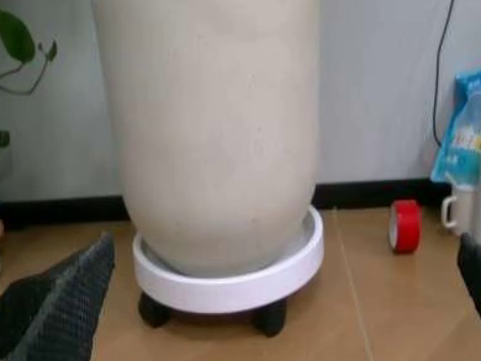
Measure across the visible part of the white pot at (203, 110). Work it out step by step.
Real size ≈ 34.4 cm
Endpoints: (110, 110), (317, 110)
Apparent size = 317 - 110 = 207 px
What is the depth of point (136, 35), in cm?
57.1
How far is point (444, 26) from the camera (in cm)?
100.3
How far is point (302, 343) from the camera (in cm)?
70.2
